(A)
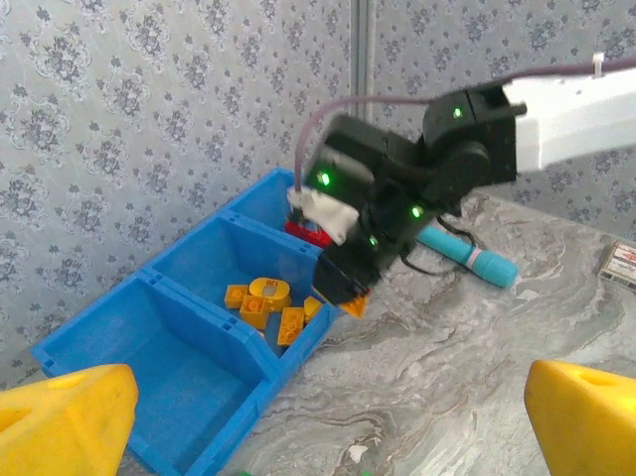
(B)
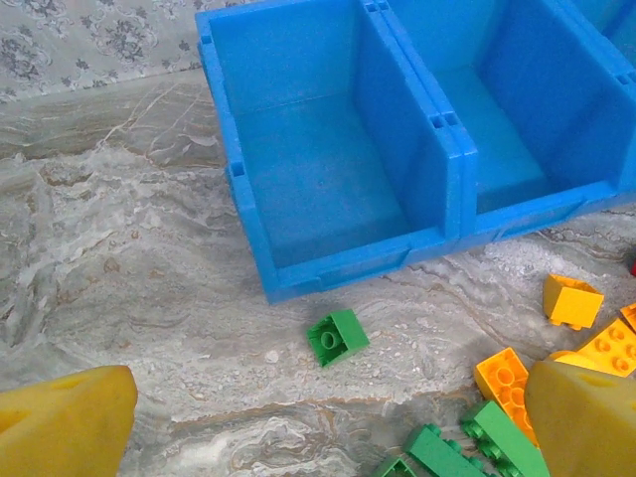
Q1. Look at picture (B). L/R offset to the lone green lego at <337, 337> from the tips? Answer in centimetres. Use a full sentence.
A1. Relative to the jaws, the side-to-side position of the lone green lego at <337, 337> is 0.8 centimetres to the right.

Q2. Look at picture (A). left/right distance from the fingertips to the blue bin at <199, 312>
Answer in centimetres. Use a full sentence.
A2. Measured left/right from the fingertips, the blue bin at <199, 312> sits 15.4 centimetres to the left.

